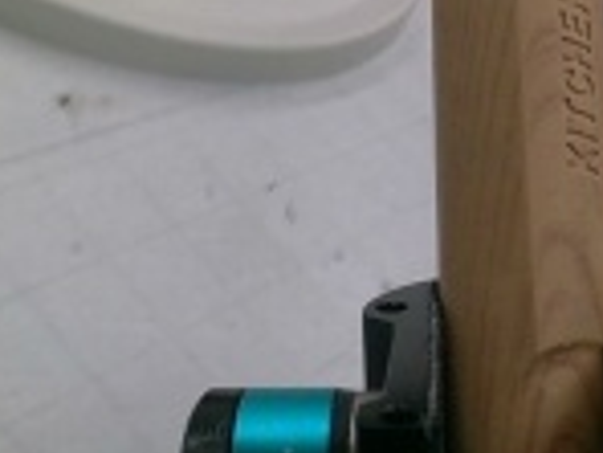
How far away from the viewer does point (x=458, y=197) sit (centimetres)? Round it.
Approximately 9 cm.

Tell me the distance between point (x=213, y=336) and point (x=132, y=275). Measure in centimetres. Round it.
roughly 2 cm

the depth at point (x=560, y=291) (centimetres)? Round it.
About 8 cm from the camera.

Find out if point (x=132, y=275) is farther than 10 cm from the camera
Yes

